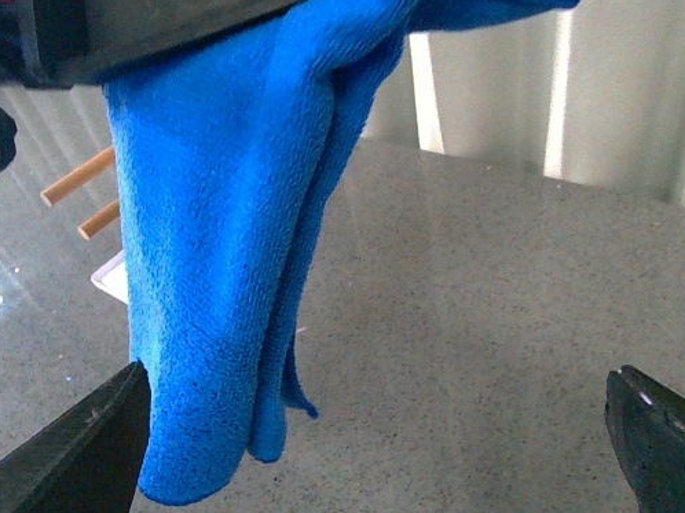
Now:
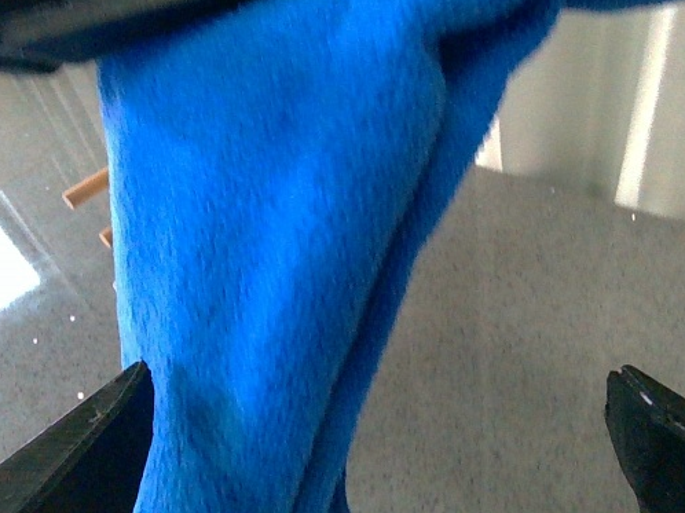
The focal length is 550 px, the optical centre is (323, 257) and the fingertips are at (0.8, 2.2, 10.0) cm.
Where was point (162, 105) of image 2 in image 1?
[158, 112]
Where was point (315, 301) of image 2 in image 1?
[264, 229]
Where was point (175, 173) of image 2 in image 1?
[169, 156]
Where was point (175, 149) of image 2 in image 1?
[168, 141]
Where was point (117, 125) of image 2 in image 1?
[125, 125]
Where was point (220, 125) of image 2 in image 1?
[198, 125]
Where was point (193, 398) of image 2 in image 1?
[192, 297]
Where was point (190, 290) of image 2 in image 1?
[185, 230]
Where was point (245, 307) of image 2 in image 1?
[222, 237]
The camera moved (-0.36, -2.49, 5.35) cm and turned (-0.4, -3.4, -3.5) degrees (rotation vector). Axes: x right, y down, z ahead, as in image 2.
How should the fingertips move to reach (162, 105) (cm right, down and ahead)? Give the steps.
Same point in image 1: (158, 112)
Lens distortion: small
Without the rotation = (158, 112) rotated by (0.4, 3.4, 3.5) degrees = (202, 101)
Disparity in x = 202 − 162 = 40 px
Pixels from centre = 202 − 323 = -121 px
Depth = (focal length × move right − pixels from centre × move ahead) ÷ disparity = (550 × (-0.36) − (-121) × 5.35) ÷ 40 = (-198 − (-647.35)) ÷ 40 = 449.35 ÷ 40 = 11.2 cm
Right of the camera = (x − centre x) × depth ÷ focal length = (162 − 323) × 11.2 ÷ 550 = -3.3 cm
Down from the camera = (y − centre y) × depth ÷ focal length = (105 − 257) × 11.2 ÷ 550 = -3.1 cm
Offset = (right, down, depth) − fingertips = (-3.3, -3.1, 11.2) − (0.8, 2.2, 10.0) = (-4.1, -5.3, 1.2) cm
Would closing now pinch that exact spot? no
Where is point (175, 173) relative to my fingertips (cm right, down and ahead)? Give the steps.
Same point in image 1: (169, 156)
Lens distortion: small
Without the rotation = (169, 156) rotated by (0.4, 3.4, 3.5) degrees = (210, 145)
Disparity in x = 210 − 175 = 35 px
Pixels from centre = 210 − 323 = -113 px
Depth = (focal length × move right − pixels from centre × move ahead) ÷ disparity = (550 × (-0.36) − (-113) × 5.35) ÷ 35 = (-198 − (-604.55)) ÷ 35 = 406.55 ÷ 35 = 11.6 cm
Right of the camera = (x − centre x) × depth ÷ focal length = (175 − 323) × 11.6 ÷ 550 = -3.1 cm
Down from the camera = (y − centre y) × depth ÷ focal length = (173 − 257) × 11.6 ÷ 550 = -1.8 cm
Offset = (right, down, depth) − fingertips = (-3.1, -1.8, 11.6) − (0.8, 2.2, 10.0) = (-3.9, -4.0, 1.6) cm
Would closing now pinch that exact spot? no
